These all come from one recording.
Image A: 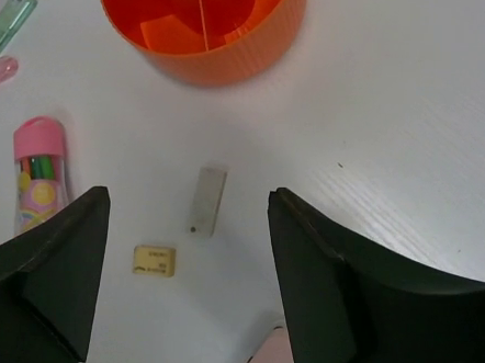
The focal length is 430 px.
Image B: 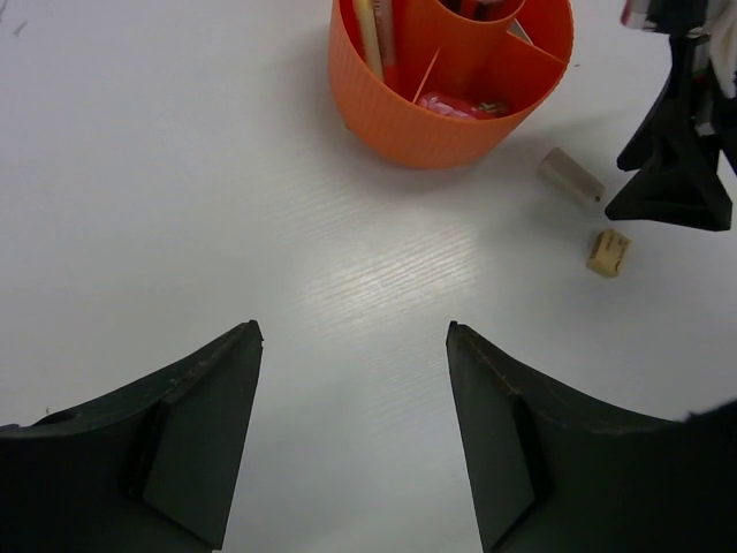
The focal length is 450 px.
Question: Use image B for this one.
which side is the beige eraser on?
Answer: Right.

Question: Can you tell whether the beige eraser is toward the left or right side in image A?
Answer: Left.

